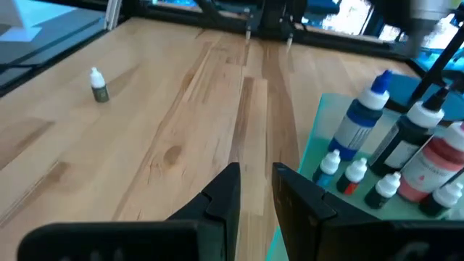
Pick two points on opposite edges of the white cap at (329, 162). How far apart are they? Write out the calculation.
Actual span: about 2.8 cm
Opposite edges: (325, 172), (337, 149)
Apparent span = sqrt((337 - 325)^2 + (172 - 149)^2) = 26 px
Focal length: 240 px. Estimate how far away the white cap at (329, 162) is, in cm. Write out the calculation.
Depth = focal length * actual span / apparent span = 240 * 2.8 / 26 = 25.8 cm
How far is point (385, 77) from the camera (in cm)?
24.3
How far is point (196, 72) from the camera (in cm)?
43.2
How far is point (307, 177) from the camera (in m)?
0.280
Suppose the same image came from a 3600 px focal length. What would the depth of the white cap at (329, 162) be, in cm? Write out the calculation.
Depth = focal length * actual span / apparent span = 3600 * 2.8 / 26 = 387.7 cm
